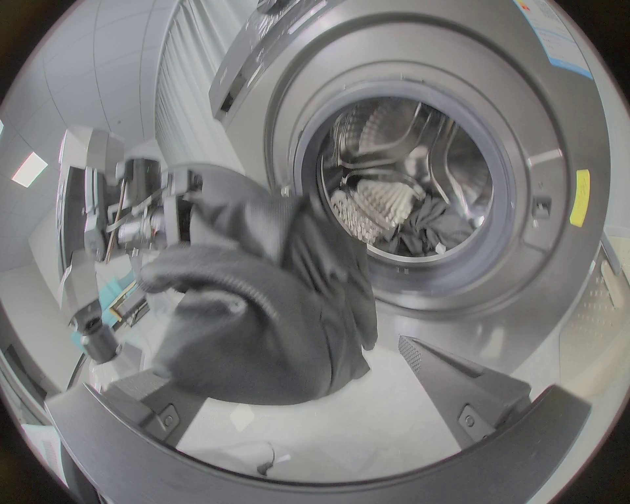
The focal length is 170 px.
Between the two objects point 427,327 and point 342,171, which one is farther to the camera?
point 342,171

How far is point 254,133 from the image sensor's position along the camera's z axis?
10.47 inches

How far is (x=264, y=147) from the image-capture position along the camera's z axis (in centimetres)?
27.7

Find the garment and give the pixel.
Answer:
(262, 308)

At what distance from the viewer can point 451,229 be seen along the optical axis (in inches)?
13.18

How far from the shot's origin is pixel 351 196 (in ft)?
1.86

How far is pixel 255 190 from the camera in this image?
304 mm

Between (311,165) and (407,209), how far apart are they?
343 mm

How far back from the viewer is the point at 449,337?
251mm

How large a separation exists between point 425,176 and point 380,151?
0.14m

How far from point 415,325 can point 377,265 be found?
14.7 centimetres

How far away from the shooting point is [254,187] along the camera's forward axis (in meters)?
0.31

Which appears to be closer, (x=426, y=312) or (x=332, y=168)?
(x=426, y=312)

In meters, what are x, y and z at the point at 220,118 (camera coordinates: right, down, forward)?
(-0.209, -0.296, 0.287)

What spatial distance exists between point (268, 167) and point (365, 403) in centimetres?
62.4

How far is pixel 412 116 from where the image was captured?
0.31 m

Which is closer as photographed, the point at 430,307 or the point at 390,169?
the point at 430,307

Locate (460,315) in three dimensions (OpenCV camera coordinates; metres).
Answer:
(0.234, 0.104, 0.212)
